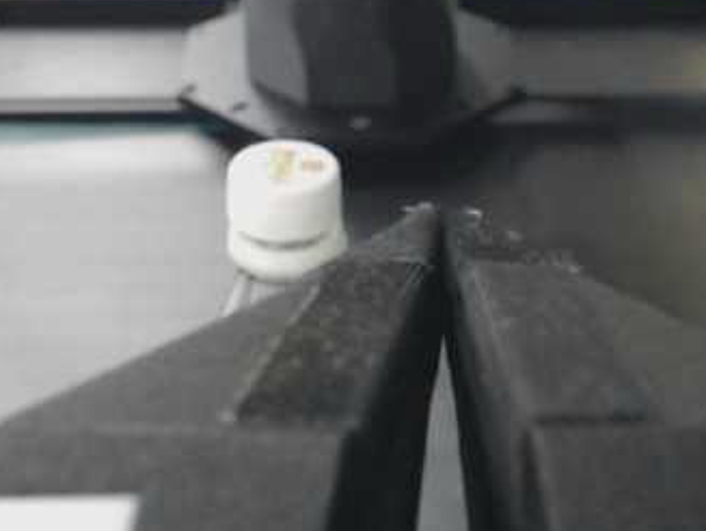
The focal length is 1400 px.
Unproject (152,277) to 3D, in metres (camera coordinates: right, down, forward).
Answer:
(-0.101, 0.006, 0.714)

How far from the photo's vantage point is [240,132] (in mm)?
816

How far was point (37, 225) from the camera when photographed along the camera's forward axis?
0.76 m

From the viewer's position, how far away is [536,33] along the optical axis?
971mm

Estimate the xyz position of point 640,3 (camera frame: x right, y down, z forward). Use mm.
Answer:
(205, -187, 984)

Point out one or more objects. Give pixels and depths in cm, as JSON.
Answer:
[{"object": "cap", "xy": [283, 195], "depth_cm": 38.0}]

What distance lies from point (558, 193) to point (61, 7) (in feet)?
1.34

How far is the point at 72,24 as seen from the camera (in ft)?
3.25

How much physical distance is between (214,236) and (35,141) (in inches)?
6.31

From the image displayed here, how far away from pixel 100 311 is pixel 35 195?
128 millimetres

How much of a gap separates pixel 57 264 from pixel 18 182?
93 mm

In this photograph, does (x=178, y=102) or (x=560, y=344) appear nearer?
(x=560, y=344)

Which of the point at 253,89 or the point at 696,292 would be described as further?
the point at 253,89

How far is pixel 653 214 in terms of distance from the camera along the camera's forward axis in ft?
2.48

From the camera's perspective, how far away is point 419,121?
807 millimetres

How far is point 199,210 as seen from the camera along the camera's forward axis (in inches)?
30.30

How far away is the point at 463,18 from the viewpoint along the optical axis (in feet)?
3.08

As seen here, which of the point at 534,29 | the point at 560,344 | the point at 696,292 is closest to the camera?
the point at 560,344
